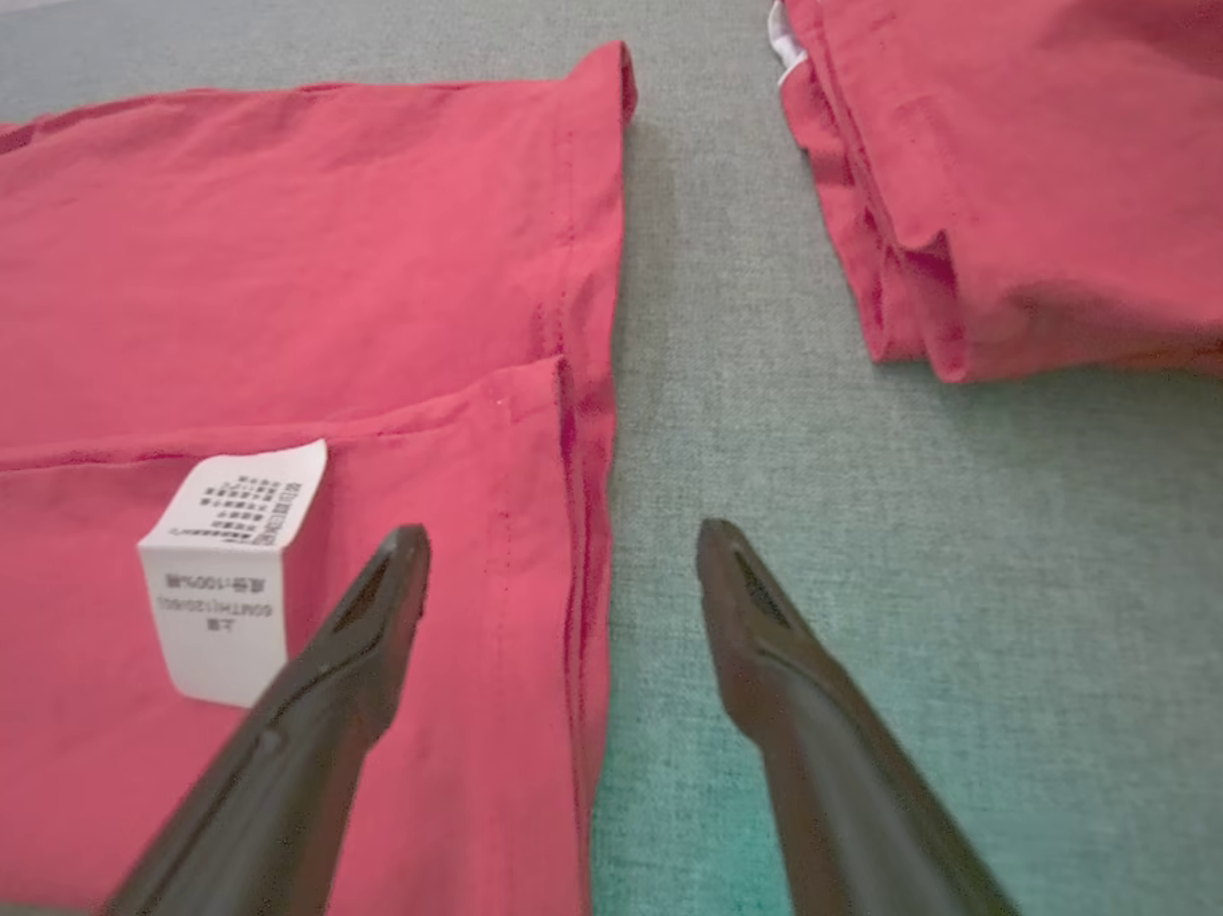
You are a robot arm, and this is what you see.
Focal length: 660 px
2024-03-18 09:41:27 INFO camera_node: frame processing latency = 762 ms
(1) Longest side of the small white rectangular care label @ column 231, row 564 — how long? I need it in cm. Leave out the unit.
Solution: 5
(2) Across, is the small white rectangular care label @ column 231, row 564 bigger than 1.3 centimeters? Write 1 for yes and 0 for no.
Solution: 1
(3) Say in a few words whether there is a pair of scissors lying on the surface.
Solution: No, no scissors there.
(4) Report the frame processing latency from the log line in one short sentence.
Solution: The frame processing latency is 762 ms.
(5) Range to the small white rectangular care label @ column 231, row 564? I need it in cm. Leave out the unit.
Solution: 11
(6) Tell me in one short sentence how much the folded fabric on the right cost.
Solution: I can't tell from the photo what the folded fabric cost.
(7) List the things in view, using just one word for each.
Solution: Cloth, tag, gripper, surface
